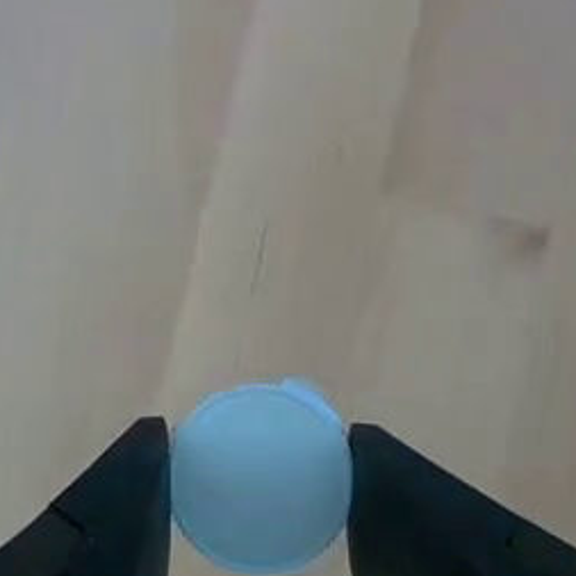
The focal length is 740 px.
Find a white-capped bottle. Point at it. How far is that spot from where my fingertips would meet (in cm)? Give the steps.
Where the fingertips would meet: at (271, 463), depth ≈ 11.0 cm
White-capped bottle: at (260, 479), depth ≈ 10.1 cm
Forward = object depth − fingertip depth = 10.1 − 11.0 = -0.9 cm
Right of the fingertips ≈ -0.2 cm
Down from the fingertips ≈ 0.1 cm
Total distance = √(forward² + right² + down²) = √((-0.9)² + (-0.2)² + 0.1²) = 0.9 cm
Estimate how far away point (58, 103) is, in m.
0.209
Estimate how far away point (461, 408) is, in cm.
19.6
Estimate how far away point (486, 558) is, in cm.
6.6
